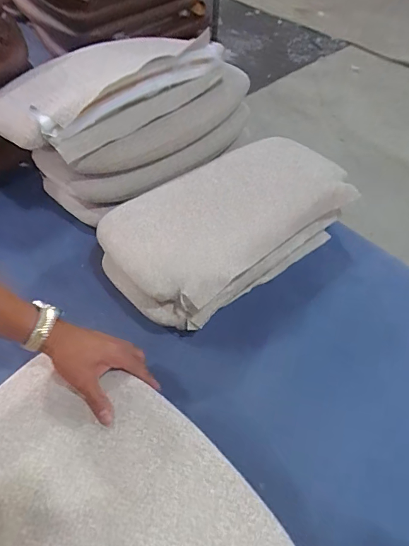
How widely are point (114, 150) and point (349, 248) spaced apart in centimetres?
48.3

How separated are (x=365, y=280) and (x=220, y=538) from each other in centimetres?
51.6

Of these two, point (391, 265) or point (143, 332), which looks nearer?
point (143, 332)

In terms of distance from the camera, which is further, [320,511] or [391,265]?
[391,265]

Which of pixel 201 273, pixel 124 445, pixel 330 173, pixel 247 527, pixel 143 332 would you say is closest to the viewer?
pixel 247 527

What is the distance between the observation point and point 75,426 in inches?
19.49

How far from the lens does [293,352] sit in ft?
2.123

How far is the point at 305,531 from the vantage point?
0.488 m

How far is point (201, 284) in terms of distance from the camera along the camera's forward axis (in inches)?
22.62

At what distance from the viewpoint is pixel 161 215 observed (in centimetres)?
65.2

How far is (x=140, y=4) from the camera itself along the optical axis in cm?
101.6

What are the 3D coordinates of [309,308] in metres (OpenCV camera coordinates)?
(0.185, 0.062, 0.711)

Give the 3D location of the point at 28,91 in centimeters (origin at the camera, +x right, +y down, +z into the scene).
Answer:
(-30.2, -31.0, 69.3)

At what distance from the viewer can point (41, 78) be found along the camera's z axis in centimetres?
71.4

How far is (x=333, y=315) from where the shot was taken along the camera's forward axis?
27.64 inches

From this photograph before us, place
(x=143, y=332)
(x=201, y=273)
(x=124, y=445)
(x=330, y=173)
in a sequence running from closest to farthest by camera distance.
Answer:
(x=124, y=445) → (x=201, y=273) → (x=143, y=332) → (x=330, y=173)

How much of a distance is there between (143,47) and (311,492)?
799mm

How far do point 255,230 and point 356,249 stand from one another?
0.271 m

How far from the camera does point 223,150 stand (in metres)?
0.840

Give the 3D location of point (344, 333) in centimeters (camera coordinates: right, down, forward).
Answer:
(23.2, 10.0, 66.9)

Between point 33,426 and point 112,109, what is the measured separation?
1.722 ft

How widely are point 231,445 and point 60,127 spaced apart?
535 millimetres

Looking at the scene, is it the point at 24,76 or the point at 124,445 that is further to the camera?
the point at 24,76
